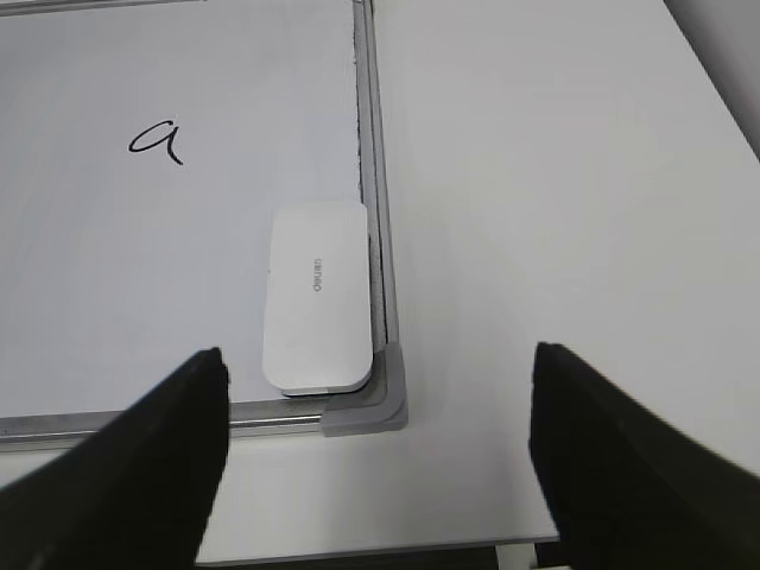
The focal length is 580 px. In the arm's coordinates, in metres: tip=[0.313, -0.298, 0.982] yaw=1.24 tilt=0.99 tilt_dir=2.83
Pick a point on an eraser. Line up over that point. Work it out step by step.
Eraser: pixel (317, 298)
Going straight down, the gripper lands at: (382, 533)
Gap right in the image ≈ -0.036 m
Gap up in the image ≈ 0.120 m
Image right, in the arm's axes = (cos(yaw), sin(yaw)) = (cos(1.24), sin(1.24)) = (0.325, 0.946)
Image up, in the arm's axes = (-sin(yaw), cos(yaw)) = (-0.946, 0.325)
Move = gap right × image right + gap up × image up = -0.036 × (0.325, 0.946) + 0.120 × (-0.946, 0.325) = (-0.125, 0.005) m
New position = tip + move = (0.313, -0.298) + (-0.125, 0.005) = (0.188, -0.293) m
Distance to move = √((-0.125)² + 0.005²) = 0.125 m
Lined up before moving (within 0.02 m)? 0.125 ≥ 0.02, so no
